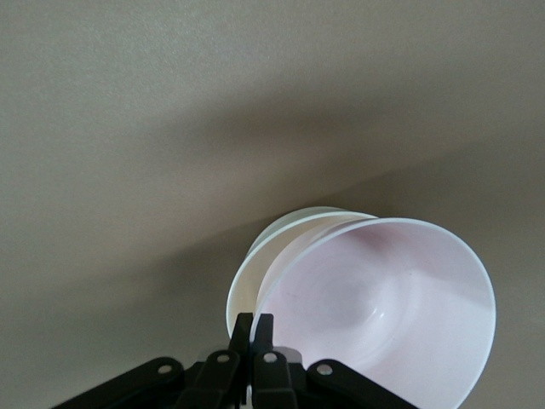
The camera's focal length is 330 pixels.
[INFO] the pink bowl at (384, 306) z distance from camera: 21.6 cm
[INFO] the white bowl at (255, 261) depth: 21.0 cm
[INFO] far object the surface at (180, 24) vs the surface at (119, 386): the surface at (180, 24)
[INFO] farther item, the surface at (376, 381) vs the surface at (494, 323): the surface at (376, 381)
